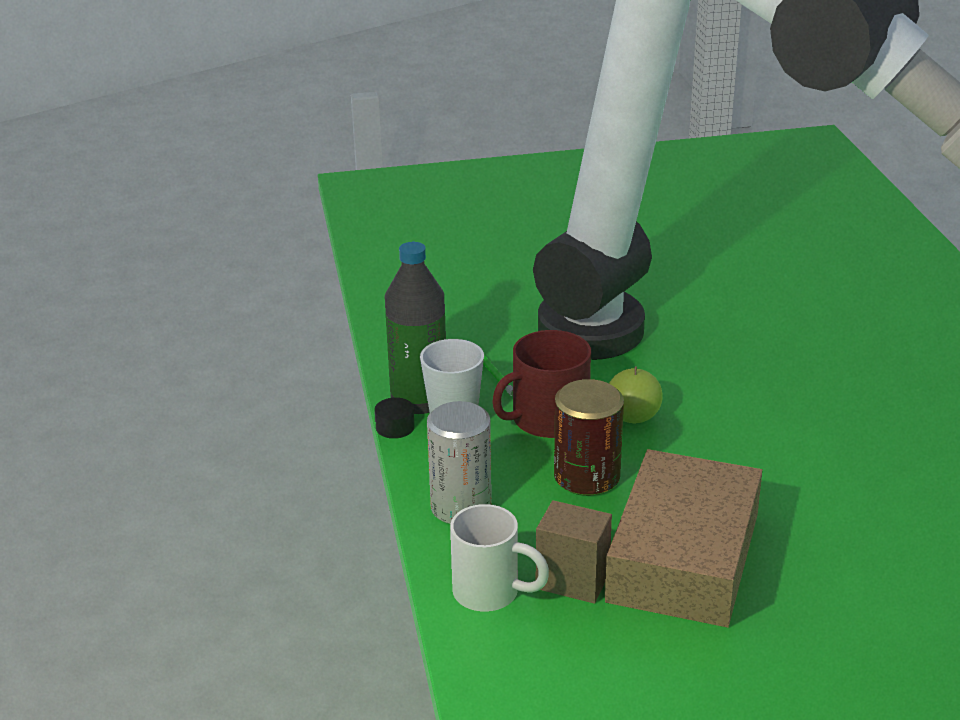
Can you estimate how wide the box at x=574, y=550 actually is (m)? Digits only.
0.07
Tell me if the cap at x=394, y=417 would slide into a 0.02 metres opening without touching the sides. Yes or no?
No
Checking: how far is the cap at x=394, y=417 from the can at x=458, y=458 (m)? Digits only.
0.20
